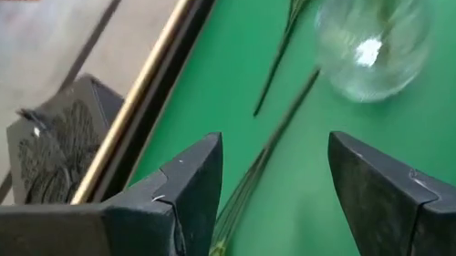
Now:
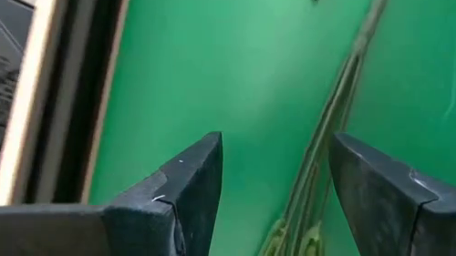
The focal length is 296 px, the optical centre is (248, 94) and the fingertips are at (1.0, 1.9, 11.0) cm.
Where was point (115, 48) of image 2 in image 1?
[152, 130]
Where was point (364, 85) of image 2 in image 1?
[273, 163]
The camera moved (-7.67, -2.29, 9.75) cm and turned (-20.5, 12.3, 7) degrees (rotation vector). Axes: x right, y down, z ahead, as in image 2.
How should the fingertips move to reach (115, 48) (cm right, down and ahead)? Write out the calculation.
Match in image 1: (152, 130)
Lens distortion: small
Corrected for the turn = (152, 130) rotated by (20.5, -12.3, -7) degrees = (72, 38)
Disparity in x = 72 - 115 = -43 px
Pixels from centre = 72 - 248 = -176 px
Depth = (focal length * move right - pixels from centre * move ahead) / disparity = (296 * (-7.67) - (-176) * 9.75) / (-43) = (-2270.32 - (-1716)) / (-43) = -554.32 / (-43) = 12.9 cm
Right of the camera = (x - centre x) * depth / focal length = (115 - 248) * 12.9 / 296 = -5.8 cm
Down from the camera = (y - centre y) * depth / focal length = (48 - 94) * 12.9 / 296 = -2.0 cm
Offset = (right, down, depth) - fingertips = (-5.8, -2.0, 12.9) - (1.0, 1.9, 11.0) = (-6.8, -3.9, 1.9) cm
Between the fingers? no
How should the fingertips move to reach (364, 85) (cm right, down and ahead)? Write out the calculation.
Match in image 1: (273, 163)
Lens distortion: small
Corrected for the turn = (273, 163) rotated by (20.5, -12.3, -7) degrees = (210, 56)
Disparity in x = 210 - 364 = -154 px
Pixels from centre = 210 - 248 = -38 px
Depth = (focal length * move right - pixels from centre * move ahead) / disparity = (296 * (-7.67) - (-38) * 9.75) / (-154) = (-2270.32 - (-370.5)) / (-154) = -1899.82 / (-154) = 12.3 cm
Right of the camera = (x - centre x) * depth / focal length = (364 - 248) * 12.3 / 296 = 4.8 cm
Down from the camera = (y - centre y) * depth / focal length = (85 - 94) * 12.3 / 296 = -0.4 cm
Offset = (right, down, depth) - fingertips = (4.8, -0.4, 12.3) - (1.0, 1.9, 11.0) = (3.8, -2.3, 1.3) cm
Between the fingers? no
